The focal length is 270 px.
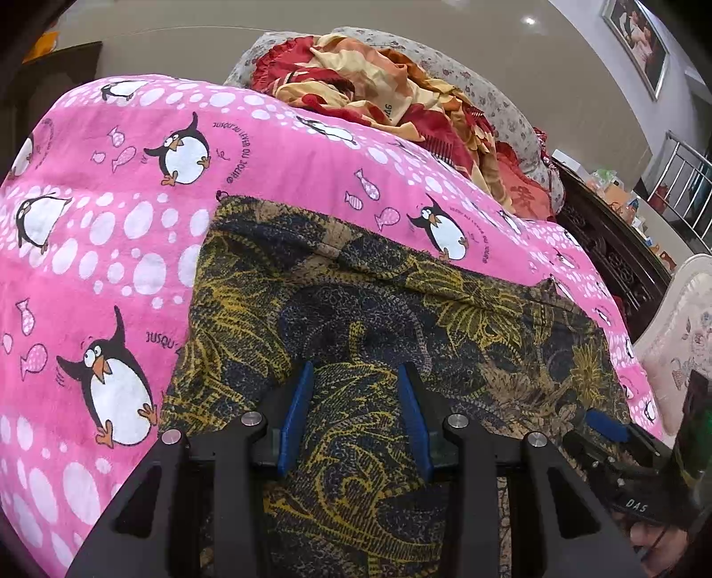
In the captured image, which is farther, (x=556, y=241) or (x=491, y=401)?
(x=556, y=241)

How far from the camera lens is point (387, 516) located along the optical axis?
0.250ft

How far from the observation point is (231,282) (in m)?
0.112

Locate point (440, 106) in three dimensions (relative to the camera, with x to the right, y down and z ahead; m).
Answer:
(0.220, -0.504, 0.563)

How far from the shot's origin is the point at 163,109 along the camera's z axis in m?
0.121

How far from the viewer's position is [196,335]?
0.313ft

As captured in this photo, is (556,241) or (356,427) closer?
(356,427)

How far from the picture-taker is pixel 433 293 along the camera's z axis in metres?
0.150

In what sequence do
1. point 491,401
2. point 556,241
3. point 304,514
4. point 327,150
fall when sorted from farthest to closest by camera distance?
point 556,241, point 327,150, point 491,401, point 304,514

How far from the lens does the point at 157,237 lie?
0.372 ft

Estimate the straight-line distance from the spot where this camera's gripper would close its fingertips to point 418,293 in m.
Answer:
0.053

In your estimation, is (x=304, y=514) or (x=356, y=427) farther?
(x=356, y=427)

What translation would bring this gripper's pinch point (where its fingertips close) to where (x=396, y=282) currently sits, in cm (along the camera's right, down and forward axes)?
(2.1, -4.3, 1.0)

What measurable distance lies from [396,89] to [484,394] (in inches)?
25.15

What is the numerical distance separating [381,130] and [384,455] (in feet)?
1.136

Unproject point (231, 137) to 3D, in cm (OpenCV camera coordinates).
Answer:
(-7.9, -10.2, 13.7)

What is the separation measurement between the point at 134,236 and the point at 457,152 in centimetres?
71.7

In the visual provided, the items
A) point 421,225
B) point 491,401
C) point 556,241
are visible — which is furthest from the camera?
point 556,241

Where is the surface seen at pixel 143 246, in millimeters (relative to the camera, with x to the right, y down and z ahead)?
(-111, -27, 108)

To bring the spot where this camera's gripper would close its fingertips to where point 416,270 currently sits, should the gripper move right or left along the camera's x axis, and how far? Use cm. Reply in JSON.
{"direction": "right", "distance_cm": 3.3}

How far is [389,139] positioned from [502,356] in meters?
0.261

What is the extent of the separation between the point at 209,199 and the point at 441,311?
0.145 metres

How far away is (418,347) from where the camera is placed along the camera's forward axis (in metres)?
0.135

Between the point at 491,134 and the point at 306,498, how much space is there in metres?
0.950

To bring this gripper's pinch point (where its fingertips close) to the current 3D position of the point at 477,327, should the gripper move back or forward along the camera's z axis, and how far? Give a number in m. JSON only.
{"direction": "forward", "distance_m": 0.027}

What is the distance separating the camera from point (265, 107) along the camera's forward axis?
0.521 feet

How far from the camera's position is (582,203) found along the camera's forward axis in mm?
933
